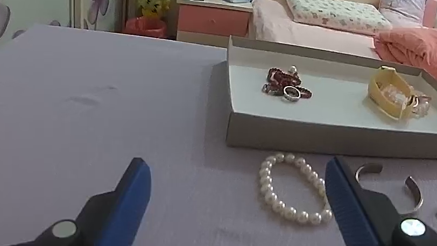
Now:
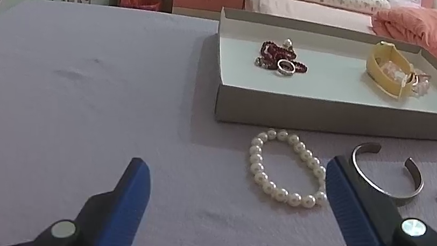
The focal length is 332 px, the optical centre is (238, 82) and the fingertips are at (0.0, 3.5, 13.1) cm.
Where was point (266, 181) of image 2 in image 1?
[275, 200]
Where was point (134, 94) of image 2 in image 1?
[147, 121]
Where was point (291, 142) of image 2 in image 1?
[298, 165]
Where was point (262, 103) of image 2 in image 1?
[270, 128]
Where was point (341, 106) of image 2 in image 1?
[344, 130]
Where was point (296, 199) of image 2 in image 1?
[304, 217]
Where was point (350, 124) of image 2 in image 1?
[353, 146]
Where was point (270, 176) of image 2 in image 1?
[279, 196]
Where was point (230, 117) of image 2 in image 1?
[240, 142]
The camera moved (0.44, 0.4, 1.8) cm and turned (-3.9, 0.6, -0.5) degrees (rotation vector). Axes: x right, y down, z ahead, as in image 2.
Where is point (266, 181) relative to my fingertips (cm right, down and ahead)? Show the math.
Match in image 1: (275, 200)
Lens distortion: small
Without the rotation = (275, 200) rotated by (3.9, -0.6, 0.5) degrees = (270, 175)
Disparity in y = 175 - 181 = -6 px, too small to triangulate
Estimated depth ≈ 21.7 cm
Right of the camera ≈ 1.9 cm
Down from the camera ≈ 6.7 cm
Offset = (right, down, depth) - fingertips = (1.9, 6.7, 21.7) - (0.0, 3.5, 13.1) = (1.9, 3.2, 8.6) cm
Would closing now pinch that exact spot? no
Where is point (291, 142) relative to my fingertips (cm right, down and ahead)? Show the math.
Match in image 1: (298, 165)
Lens distortion: small
Without the rotation = (298, 165) rotated by (3.9, -0.6, 0.5) degrees = (293, 142)
Disparity in x = 293 - 291 = 2 px, too small to triangulate
Estimated depth ≈ 26.0 cm
Right of the camera = (x - centre x) * depth / focal length = (291 - 238) * 26.0 / 332 = 4.2 cm
Down from the camera = (y - centre y) * depth / focal length = (142 - 82) * 26.0 / 332 = 4.7 cm
Offset = (right, down, depth) - fingertips = (4.2, 4.7, 26.0) - (0.0, 3.5, 13.1) = (4.2, 1.2, 12.9) cm
Would closing now pinch that exact spot? no
